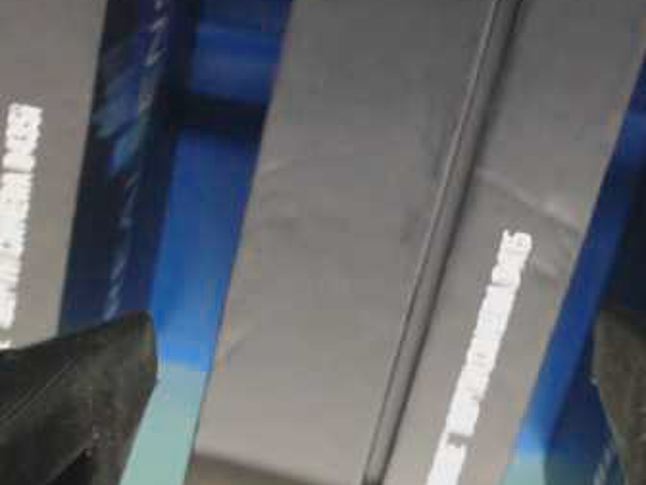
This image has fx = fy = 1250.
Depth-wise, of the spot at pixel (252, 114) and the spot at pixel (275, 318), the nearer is the spot at pixel (275, 318).
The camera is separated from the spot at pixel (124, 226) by 10 inches.
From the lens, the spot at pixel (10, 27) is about 8 inches away.
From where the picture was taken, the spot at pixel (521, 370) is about 8 inches away.
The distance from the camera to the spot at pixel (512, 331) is 8 inches.
